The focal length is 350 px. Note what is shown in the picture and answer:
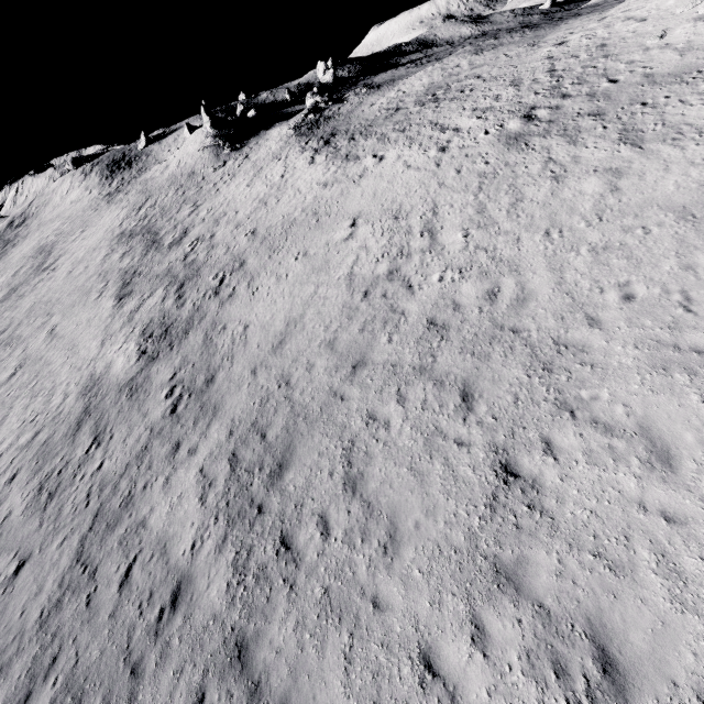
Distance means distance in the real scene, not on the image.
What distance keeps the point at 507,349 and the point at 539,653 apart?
7129 millimetres

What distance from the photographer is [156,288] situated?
23.5m

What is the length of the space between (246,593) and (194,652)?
149 cm

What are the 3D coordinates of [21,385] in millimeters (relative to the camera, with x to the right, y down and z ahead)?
(-19926, 2022, 21219)

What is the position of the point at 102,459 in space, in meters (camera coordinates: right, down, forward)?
(-9.77, 4.20, 13.80)

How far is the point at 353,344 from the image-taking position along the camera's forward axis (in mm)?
13344

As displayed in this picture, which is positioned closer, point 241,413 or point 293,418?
point 293,418

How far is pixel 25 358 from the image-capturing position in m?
24.0

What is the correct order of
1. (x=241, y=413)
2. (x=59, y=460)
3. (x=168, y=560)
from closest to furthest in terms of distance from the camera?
(x=168, y=560) < (x=241, y=413) < (x=59, y=460)

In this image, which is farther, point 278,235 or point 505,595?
point 278,235

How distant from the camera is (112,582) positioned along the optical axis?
9781 millimetres

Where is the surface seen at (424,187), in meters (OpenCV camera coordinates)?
(3.92, -8.94, 19.14)

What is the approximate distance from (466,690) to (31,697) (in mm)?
10040

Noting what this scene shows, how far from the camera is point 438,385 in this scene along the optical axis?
1067cm

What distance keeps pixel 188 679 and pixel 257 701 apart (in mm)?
1778

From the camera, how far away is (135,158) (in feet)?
216

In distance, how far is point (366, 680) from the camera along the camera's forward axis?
21.4 feet

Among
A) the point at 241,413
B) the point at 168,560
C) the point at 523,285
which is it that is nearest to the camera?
the point at 168,560

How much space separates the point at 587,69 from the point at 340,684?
94.2ft

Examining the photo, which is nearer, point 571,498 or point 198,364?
point 571,498

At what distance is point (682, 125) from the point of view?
1338 cm

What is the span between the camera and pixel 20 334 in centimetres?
2780

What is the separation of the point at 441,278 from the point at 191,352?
11940 mm
